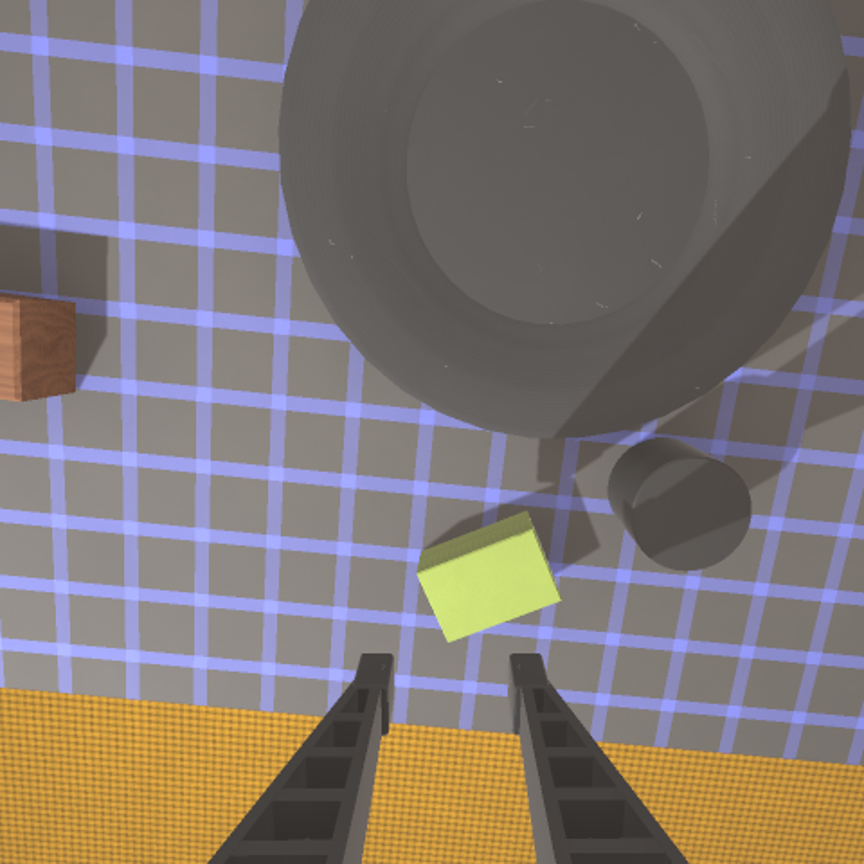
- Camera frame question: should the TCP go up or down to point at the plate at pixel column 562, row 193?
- up
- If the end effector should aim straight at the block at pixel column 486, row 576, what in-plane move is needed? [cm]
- right 1.3 centimetres, up 0.7 centimetres
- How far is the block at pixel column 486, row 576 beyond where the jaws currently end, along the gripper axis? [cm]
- 4.6 centimetres
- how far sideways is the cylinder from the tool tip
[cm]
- right 7.6 centimetres
